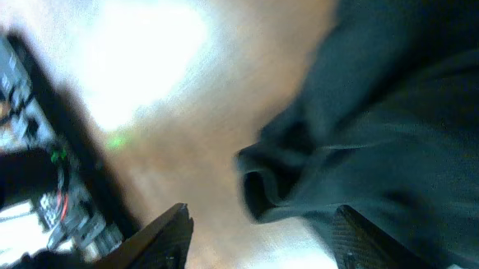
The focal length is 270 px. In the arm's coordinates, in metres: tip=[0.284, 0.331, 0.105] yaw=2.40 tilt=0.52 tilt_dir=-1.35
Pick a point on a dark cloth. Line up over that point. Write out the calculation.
Dark cloth: pixel (396, 140)
Spot straight below the gripper: (328, 147)
Gap right in the picture: about 0.044 m
Gap up in the picture: about 0.014 m
Picture right, in the arm's axes = (cos(yaw), sin(yaw)) = (cos(2.40), sin(2.40)) = (-0.737, 0.675)
Picture up, in the arm's axes = (-sin(yaw), cos(yaw)) = (-0.675, -0.737)
Move = gap right * picture right + gap up * picture up = 0.044 * (-0.737, 0.675) + 0.014 * (-0.675, -0.737) = (-0.042, 0.019) m
New position = tip + move = (0.284, 0.331) + (-0.042, 0.019) = (0.242, 0.350) m
Distance to move = sqrt((-0.042)^2 + 0.019^2) = 0.046 m
Already lined up (within 0.02 m)? 0.046 >= 0.02, so no
